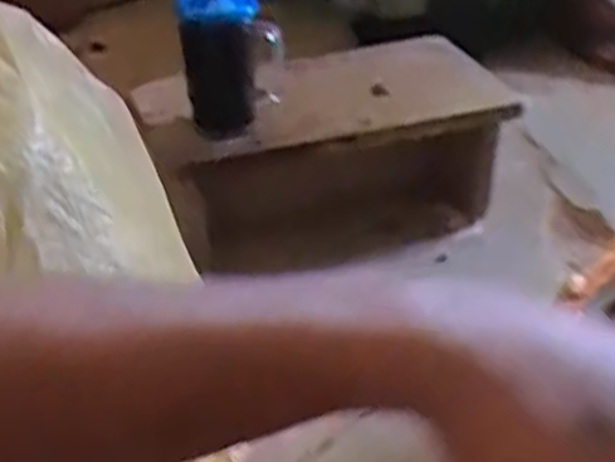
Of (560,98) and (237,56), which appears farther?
(560,98)

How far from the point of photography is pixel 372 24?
1.287 meters

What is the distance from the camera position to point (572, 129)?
1.270 metres

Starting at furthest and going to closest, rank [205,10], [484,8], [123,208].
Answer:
[484,8]
[205,10]
[123,208]

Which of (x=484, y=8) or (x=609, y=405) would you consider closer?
(x=609, y=405)

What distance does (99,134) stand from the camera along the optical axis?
0.564m

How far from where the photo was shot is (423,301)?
0.255 meters

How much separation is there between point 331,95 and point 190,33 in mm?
162

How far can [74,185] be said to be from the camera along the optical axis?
538mm

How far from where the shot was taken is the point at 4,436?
246mm

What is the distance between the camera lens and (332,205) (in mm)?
954

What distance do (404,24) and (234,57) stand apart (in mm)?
488

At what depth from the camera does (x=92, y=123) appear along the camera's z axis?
55.5cm

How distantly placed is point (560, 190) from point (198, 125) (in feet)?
1.479

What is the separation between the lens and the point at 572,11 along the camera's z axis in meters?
1.344

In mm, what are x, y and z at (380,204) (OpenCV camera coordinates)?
(80, -29, 980)

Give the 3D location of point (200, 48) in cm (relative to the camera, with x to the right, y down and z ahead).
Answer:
(-10.1, -17.2, 84.8)

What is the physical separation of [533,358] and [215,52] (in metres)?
0.684

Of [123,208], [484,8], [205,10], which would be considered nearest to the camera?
[123,208]

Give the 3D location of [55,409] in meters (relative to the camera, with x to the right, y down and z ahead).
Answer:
(-0.068, 0.049, 0.244)

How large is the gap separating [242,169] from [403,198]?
0.207 m

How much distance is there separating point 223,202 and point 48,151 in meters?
0.362

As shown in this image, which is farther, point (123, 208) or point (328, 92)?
point (328, 92)
